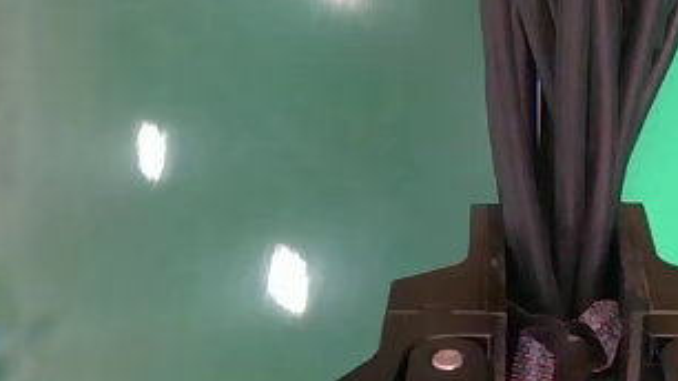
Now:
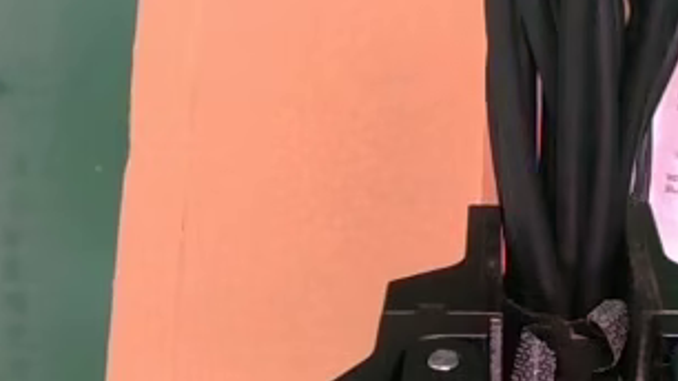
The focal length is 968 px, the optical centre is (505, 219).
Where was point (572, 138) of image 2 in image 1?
moved
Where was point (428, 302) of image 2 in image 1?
on the gripper
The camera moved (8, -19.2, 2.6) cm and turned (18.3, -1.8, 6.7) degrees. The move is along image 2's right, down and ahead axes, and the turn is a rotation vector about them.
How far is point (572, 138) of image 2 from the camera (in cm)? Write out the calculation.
Match in image 1: it moved, so can't triangulate
Estimated depth: about 14.7 cm
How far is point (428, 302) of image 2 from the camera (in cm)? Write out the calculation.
Match in image 1: it moves with the camera, so can't triangulate
Estimated depth: about 13.9 cm
